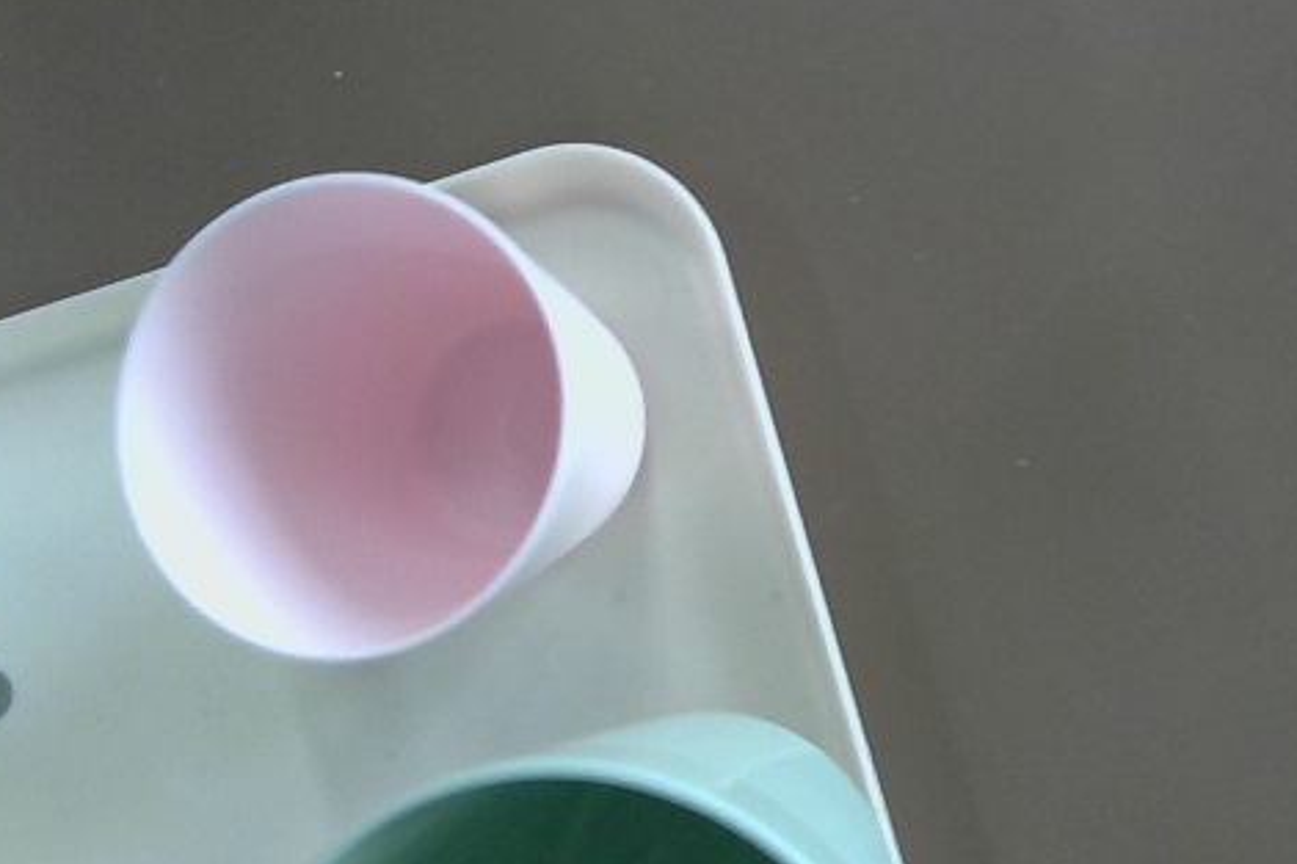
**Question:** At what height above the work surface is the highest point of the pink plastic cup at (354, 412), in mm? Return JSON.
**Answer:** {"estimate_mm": 84}

